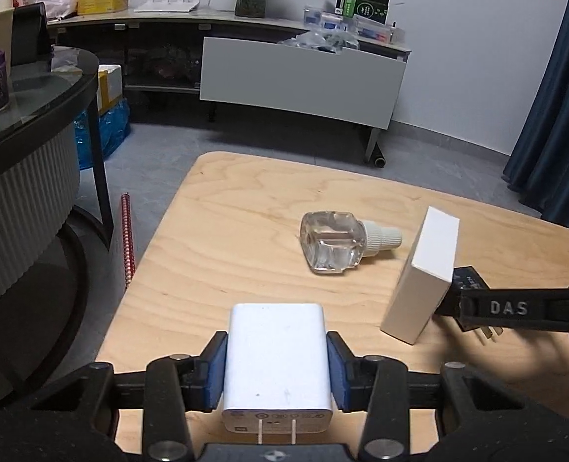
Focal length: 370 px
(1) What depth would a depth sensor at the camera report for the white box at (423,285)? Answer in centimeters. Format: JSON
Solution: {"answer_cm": 20.0}
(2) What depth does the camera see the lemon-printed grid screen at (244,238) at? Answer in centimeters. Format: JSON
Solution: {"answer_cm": null}
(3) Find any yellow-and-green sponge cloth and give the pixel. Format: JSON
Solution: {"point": null}
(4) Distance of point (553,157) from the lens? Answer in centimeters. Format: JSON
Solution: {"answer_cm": 122.2}
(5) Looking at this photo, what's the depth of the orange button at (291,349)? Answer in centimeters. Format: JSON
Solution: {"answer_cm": null}
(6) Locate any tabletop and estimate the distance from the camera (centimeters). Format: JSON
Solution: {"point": [260, 236], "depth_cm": 29.3}
